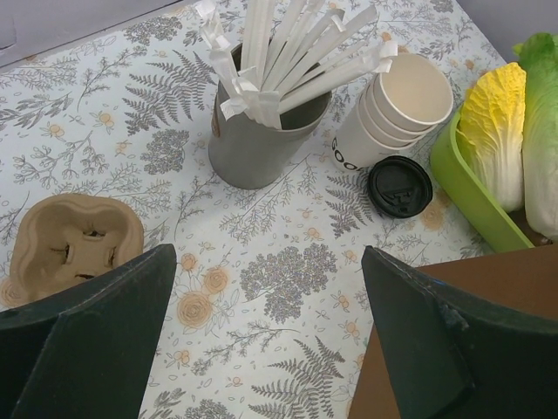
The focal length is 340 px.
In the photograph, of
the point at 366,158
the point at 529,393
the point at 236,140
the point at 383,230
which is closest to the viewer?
the point at 529,393

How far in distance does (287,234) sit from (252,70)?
0.241 meters

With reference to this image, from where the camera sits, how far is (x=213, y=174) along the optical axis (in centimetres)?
44.5

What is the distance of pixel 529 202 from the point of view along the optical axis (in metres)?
0.443

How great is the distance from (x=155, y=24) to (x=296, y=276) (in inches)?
15.89

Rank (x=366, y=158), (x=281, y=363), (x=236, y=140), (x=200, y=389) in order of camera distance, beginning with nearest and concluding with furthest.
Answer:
(x=236, y=140) < (x=200, y=389) < (x=281, y=363) < (x=366, y=158)

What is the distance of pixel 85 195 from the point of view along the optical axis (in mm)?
324

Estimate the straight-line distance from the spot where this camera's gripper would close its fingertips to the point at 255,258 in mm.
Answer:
284

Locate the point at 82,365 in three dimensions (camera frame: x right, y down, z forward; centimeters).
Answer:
(-4.4, 3.5, 7.8)

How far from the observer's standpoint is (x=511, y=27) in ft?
2.131

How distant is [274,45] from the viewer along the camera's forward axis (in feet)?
1.101

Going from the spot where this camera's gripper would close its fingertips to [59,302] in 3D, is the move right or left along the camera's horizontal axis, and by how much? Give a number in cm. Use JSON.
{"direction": "left", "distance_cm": 5.1}

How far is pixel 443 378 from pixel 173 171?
0.399 metres

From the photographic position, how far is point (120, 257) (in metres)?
0.321

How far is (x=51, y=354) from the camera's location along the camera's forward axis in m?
0.067

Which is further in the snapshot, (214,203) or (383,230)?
(383,230)

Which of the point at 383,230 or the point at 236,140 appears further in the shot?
the point at 383,230

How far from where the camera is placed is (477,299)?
0.089 meters

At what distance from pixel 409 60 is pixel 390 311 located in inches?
13.38

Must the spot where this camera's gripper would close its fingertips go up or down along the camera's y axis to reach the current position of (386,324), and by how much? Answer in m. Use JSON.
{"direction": "down", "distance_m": 0.021}

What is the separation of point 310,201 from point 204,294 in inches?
7.34

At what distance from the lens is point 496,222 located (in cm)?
46.6

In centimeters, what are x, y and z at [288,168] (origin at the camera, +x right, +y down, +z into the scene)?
(2.2, -6.1, 47.5)

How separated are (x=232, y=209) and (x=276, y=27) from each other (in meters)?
0.305

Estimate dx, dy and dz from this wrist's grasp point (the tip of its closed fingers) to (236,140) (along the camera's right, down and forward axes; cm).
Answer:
(-3.4, -9.0, 19.6)

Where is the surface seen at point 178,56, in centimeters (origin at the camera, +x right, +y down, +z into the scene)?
(-13.2, -21.9, 47.7)

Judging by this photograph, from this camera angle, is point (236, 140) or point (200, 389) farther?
point (200, 389)
